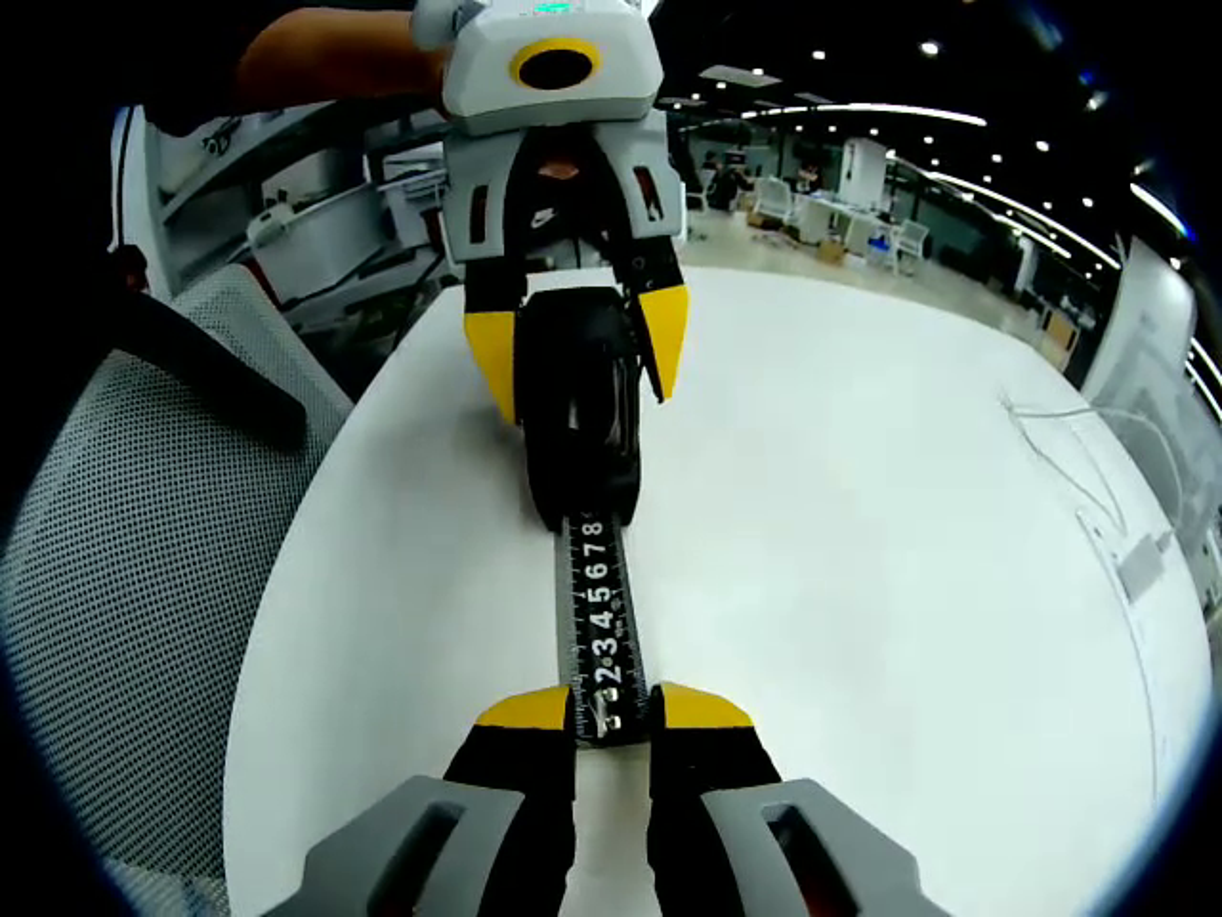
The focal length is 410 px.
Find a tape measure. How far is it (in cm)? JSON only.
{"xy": [608, 682], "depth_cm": 11.8}
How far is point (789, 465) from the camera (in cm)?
20.1
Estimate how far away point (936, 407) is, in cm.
24.9
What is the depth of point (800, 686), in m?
0.123
